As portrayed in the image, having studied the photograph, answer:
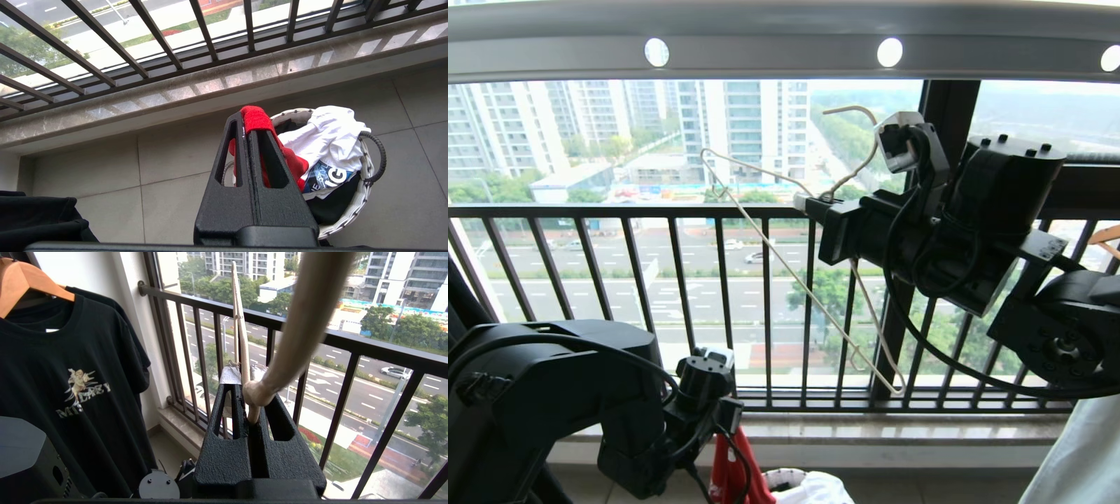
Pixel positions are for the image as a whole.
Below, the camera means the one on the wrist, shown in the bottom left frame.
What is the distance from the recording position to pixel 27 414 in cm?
48.2

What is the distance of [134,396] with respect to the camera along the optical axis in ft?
2.421

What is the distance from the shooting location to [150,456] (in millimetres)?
834

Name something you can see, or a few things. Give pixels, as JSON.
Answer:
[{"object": "hanger", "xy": [240, 322]}]
